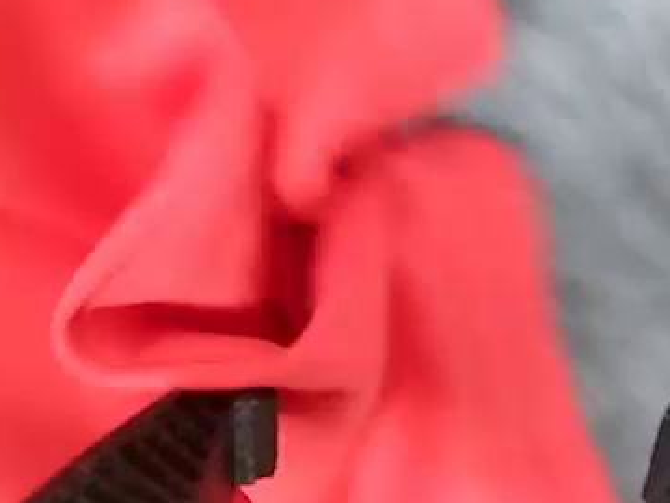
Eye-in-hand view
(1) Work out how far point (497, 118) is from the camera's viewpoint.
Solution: 5.2 in
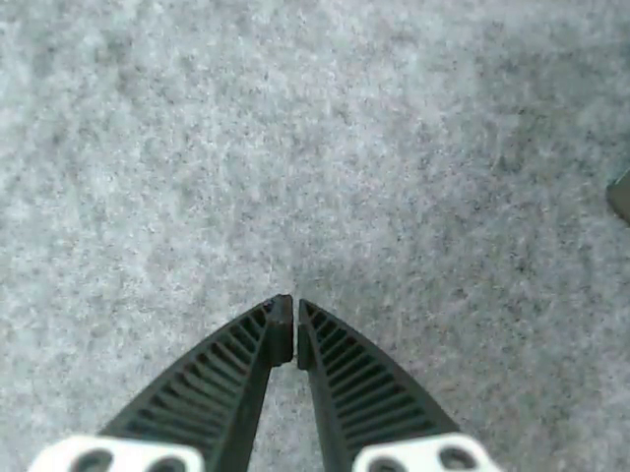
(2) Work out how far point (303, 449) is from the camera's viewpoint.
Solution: 5.3 in
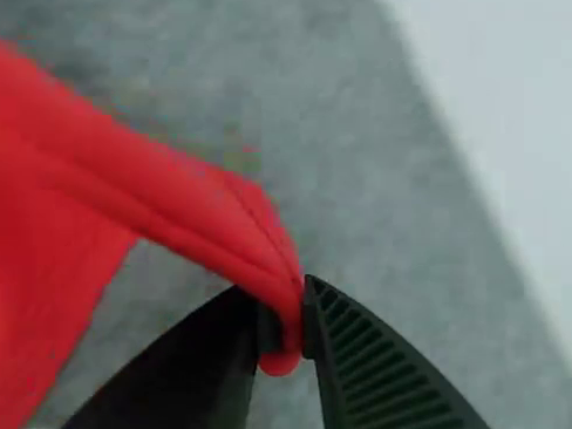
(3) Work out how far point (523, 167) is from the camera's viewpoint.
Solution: 12.6 in
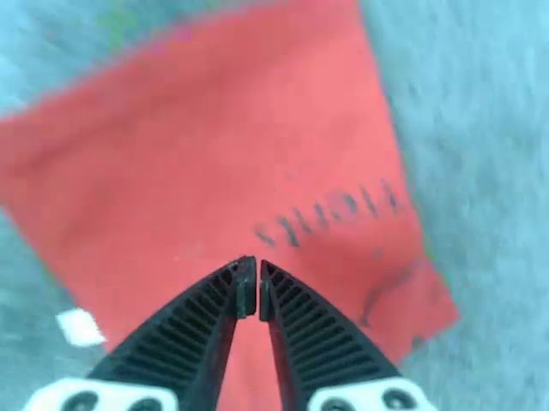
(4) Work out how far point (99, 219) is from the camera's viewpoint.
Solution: 6.8 in
